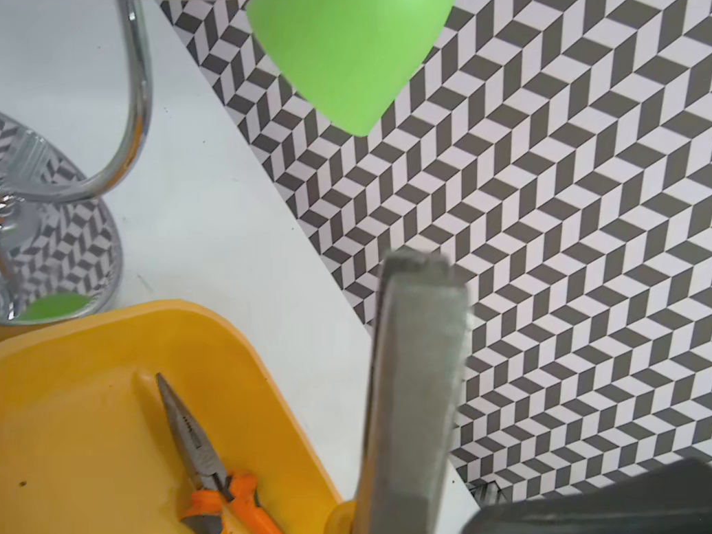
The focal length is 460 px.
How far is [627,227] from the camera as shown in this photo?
1.587 ft

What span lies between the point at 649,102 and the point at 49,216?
49.3 centimetres

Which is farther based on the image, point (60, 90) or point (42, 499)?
point (60, 90)

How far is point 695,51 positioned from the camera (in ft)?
1.421

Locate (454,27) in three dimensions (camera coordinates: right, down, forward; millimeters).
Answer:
(98, -214, 497)

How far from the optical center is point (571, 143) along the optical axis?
1.586 ft

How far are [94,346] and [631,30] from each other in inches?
19.29

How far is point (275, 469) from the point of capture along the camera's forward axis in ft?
0.918

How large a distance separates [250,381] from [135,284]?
113 mm

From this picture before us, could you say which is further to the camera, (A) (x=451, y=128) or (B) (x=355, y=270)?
(B) (x=355, y=270)

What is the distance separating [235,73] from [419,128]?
0.235 m

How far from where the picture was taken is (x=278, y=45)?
0.744 feet

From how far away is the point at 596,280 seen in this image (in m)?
0.505

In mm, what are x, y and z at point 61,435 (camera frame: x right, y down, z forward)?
(-158, 86, 236)

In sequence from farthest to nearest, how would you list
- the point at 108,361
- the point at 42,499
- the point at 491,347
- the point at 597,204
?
the point at 491,347 > the point at 597,204 > the point at 108,361 > the point at 42,499

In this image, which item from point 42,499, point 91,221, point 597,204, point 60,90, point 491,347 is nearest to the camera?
point 42,499

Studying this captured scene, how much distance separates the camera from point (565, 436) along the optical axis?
0.558m

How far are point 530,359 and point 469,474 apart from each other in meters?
0.187

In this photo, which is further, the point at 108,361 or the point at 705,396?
the point at 705,396

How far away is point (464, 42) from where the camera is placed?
497 mm

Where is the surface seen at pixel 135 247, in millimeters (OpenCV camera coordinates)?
(-162, -10, 344)

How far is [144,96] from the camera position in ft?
0.700

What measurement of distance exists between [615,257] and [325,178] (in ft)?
1.089
